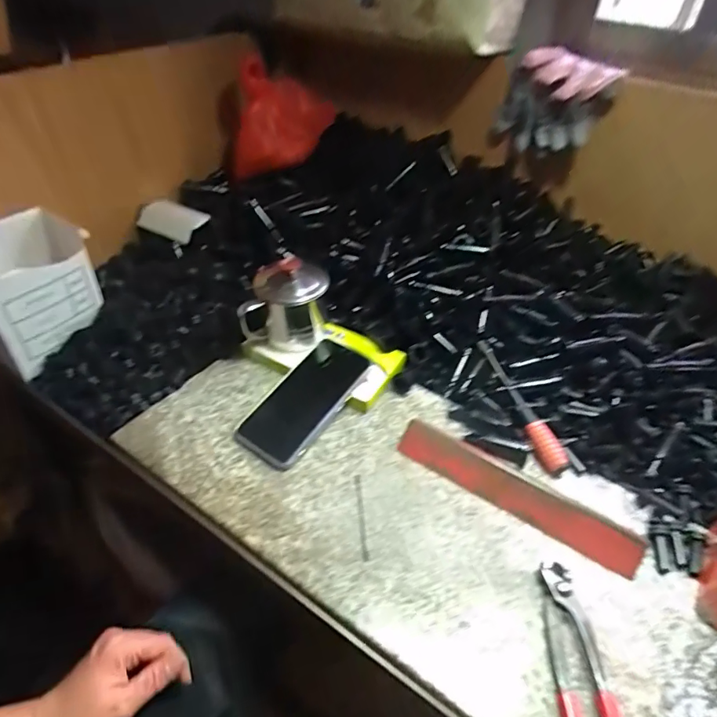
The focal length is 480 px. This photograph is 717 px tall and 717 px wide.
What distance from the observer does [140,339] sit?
0.56 metres

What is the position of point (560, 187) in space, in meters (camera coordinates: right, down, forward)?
(0.285, -0.242, 0.682)

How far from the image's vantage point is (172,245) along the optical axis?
0.65 meters

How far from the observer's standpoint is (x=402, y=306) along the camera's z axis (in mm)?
609

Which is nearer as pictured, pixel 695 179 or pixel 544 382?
pixel 544 382

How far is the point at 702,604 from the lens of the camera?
38.7 centimetres

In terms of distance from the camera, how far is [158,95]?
2.111 ft

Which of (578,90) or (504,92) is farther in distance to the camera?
(504,92)

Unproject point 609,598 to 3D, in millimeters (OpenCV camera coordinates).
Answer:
(207, 198, 398)

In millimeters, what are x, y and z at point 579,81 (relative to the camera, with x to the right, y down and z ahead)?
(267, -336, 584)

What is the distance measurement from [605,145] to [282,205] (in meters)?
0.44

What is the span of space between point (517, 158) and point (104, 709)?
762 millimetres

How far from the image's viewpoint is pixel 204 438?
0.51m

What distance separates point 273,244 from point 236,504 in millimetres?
361

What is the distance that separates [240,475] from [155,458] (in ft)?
0.29

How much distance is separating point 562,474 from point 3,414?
3.045 feet

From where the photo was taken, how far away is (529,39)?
25.64 inches

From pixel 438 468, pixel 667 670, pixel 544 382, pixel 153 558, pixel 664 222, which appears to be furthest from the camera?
pixel 153 558

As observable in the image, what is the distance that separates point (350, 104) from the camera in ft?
2.46

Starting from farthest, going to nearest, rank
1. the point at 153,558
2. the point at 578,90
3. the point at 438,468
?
1. the point at 153,558
2. the point at 578,90
3. the point at 438,468

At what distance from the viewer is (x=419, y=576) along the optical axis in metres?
0.41

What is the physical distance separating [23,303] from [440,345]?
0.47 meters
